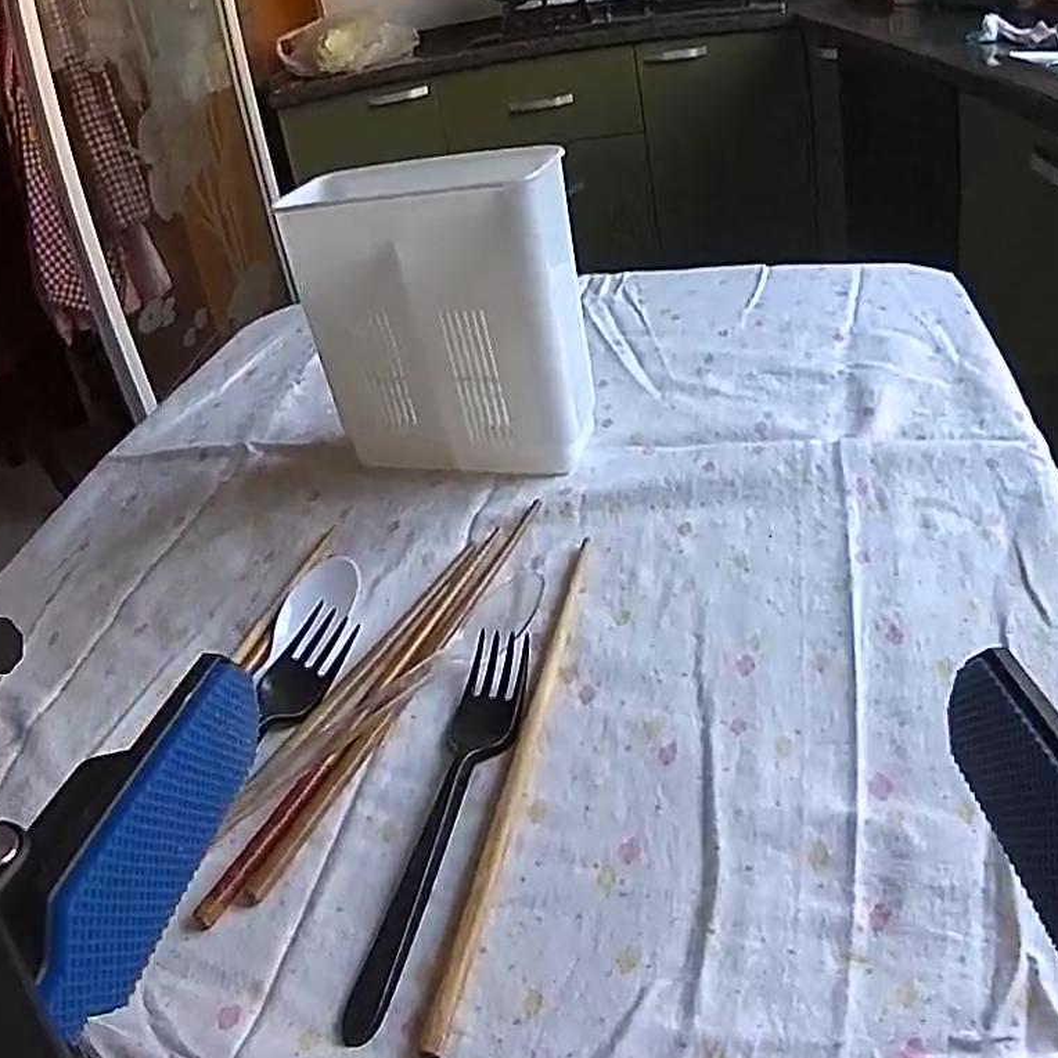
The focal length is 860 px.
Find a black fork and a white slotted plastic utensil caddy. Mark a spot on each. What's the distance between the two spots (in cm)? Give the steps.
Black fork: at (488, 708), depth ~ 30.8 cm
White slotted plastic utensil caddy: at (434, 277), depth ~ 38.8 cm
Difference in the image plane ~ 17.9 cm
Depth difference = 38.8 - 30.8 = 8.0 cm
Straight-line distance = sqrt(difference in the image plane**2 + depth difference**2) = sqrt(17.9**2 + 8.0**2) = 19.6 cm
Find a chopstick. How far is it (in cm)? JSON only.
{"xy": [511, 802], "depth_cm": 26.9}
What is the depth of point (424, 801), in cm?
27.7
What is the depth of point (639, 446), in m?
0.452
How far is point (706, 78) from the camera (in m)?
1.843
